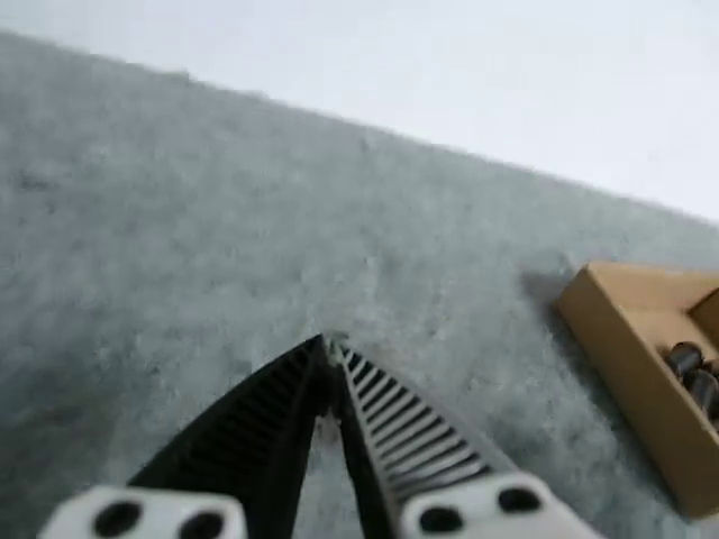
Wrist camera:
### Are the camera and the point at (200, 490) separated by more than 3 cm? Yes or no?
Yes

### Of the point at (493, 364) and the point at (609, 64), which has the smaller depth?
The point at (493, 364)

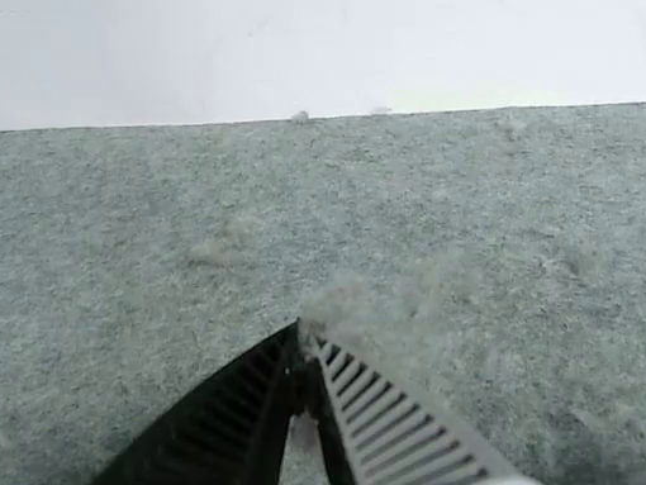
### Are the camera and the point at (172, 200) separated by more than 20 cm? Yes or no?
Yes

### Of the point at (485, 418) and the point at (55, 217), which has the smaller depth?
The point at (485, 418)

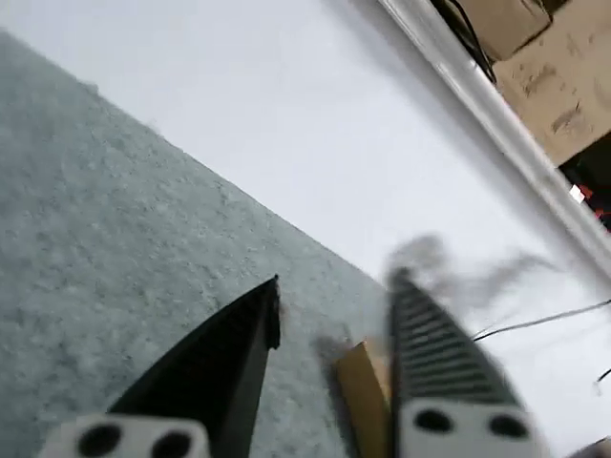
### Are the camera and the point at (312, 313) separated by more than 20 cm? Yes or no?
Yes

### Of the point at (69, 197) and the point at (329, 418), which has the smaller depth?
The point at (69, 197)

